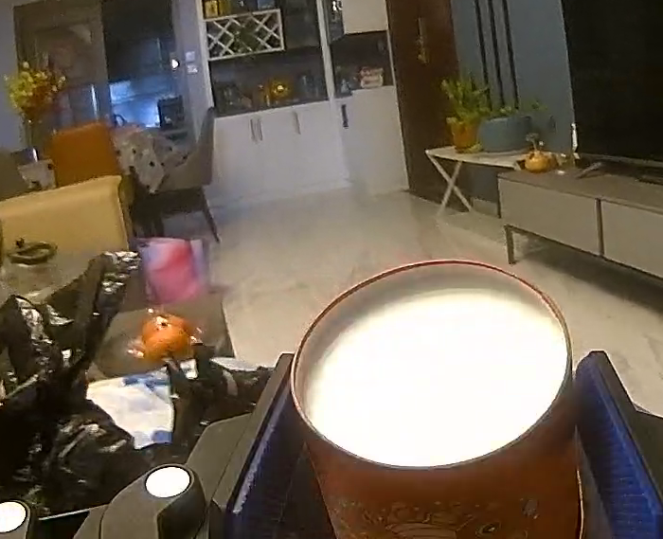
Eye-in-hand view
From the viewpoint of this photo, the point at (277, 53) is 4.69 m away.
Given the point at (26, 473) and the point at (443, 161), the farther one from the lens is the point at (443, 161).
The point at (208, 145) appears at a camera distance of 3.67 m.
The camera is separated from the point at (155, 17) by 4.52 m.
